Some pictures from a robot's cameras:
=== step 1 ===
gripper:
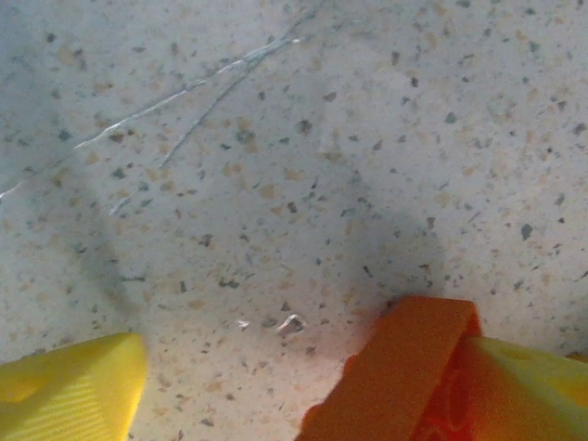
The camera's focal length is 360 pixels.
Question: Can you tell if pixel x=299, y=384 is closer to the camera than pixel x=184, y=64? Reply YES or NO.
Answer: NO

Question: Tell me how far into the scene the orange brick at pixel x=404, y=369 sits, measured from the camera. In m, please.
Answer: Roughly 0.076 meters

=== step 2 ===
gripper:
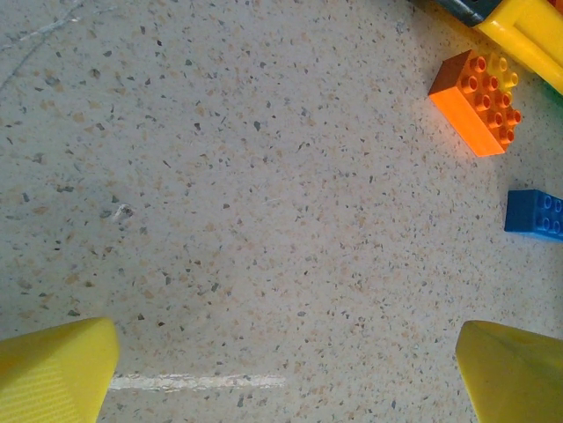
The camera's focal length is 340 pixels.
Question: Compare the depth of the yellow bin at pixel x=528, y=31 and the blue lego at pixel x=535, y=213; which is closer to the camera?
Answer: The yellow bin

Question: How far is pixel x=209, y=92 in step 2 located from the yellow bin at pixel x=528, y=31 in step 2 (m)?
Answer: Roughly 0.195 meters

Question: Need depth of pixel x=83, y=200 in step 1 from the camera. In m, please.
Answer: Roughly 0.085 meters

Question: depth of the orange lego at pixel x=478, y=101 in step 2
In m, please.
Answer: Roughly 0.206 meters

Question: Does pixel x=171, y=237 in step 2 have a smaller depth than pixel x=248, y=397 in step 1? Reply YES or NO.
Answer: NO

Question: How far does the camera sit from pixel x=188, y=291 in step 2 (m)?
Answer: Roughly 0.141 meters

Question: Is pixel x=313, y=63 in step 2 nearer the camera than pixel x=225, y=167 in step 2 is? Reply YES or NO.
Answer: NO

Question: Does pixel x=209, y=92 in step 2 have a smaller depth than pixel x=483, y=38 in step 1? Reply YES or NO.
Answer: NO

